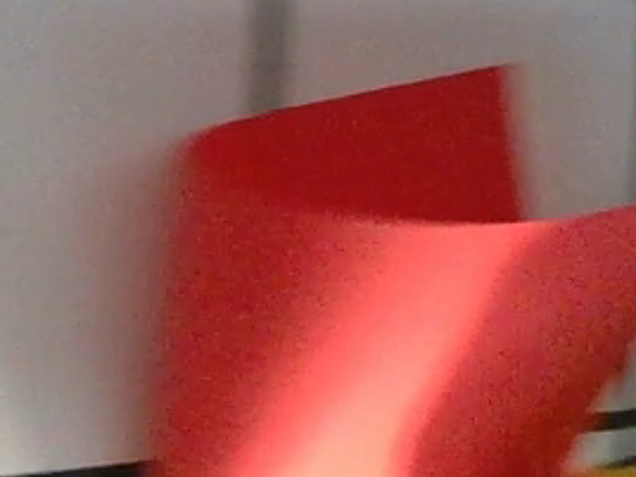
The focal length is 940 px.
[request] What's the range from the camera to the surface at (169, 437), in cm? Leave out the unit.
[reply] 12.7
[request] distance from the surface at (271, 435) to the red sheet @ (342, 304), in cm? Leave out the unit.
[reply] 2.2
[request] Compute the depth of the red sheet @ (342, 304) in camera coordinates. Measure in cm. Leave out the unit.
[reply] 14.1
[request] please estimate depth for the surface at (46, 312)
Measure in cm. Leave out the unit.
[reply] 11.6
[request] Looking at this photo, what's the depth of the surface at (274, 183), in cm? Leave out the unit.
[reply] 13.8
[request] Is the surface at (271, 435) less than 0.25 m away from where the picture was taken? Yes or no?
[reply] yes
